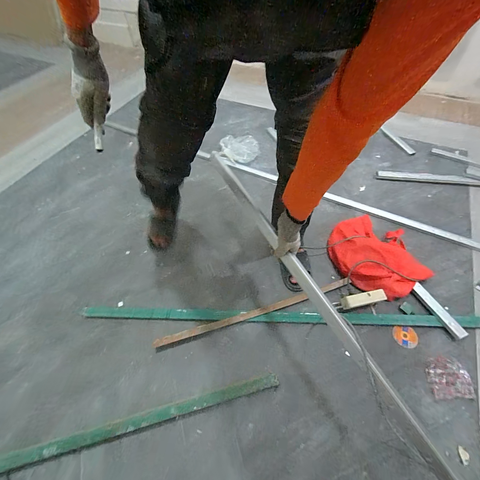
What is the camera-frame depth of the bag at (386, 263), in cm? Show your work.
Opposite edges: (347, 219), (403, 297)
Physical size parallel to the image plane ≈ 41.3 cm
Size in the image = √((403 - 347)² + (297 - 219)²) = 96 px
Focal length ≈ 240 px
Distance from the camera = focal length · physical size / size in the image = 240 · 41.3 / 96 = 103.2 cm
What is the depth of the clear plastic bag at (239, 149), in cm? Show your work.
Opposite edges: (220, 150), (259, 150)
Physical size parallel to the image plane ≈ 24.4 cm
Size in the image = 259 - 220 = 39 px
Distance from the camera = focal length · physical size / size in the image = 240 · 24.4 / 39 = 150.2 cm
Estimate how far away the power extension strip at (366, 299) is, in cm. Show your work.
Opposite edges: (340, 304), (385, 294)
Physical size parallel to the image plane ≈ 17.5 cm
Size in the image = √((385 - 340)² + (304 - 294)²) = 46 px
Distance from the camera = focal length · physical size / size in the image = 240 · 17.5 / 46 = 91.3 cm
